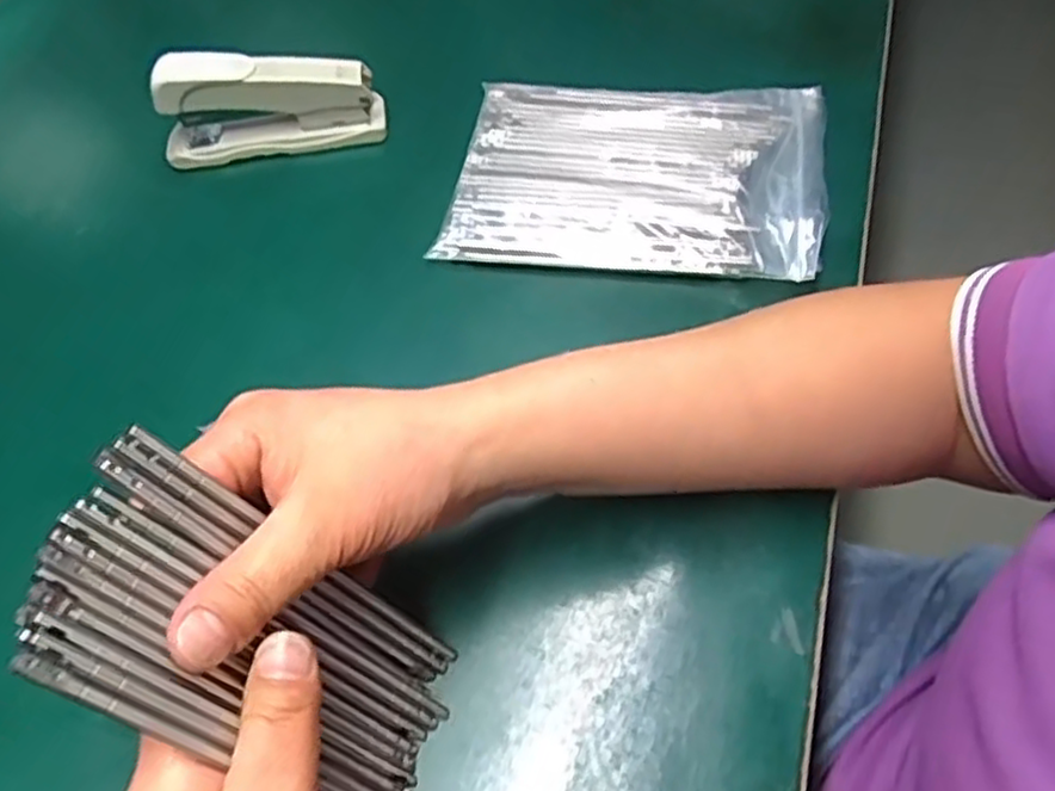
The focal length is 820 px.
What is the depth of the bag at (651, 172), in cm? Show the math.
Edges: (461, 165), (826, 188)
True size ≈ 19.3 cm
Size in pixels = √((826 − 461)² + (188 − 165)²) = 366 px
Distance = focal length × true size / size in pixels = 820 × 19.3 / 366 = 43.2 cm
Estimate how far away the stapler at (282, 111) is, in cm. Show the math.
Edges: (152, 107), (372, 81)
True size ≈ 12.4 cm
Size in pixels = √((372 − 152)² + (107 − 81)²) = 222 px
Distance = focal length × true size / size in pixels = 820 × 12.4 / 222 = 45.8 cm
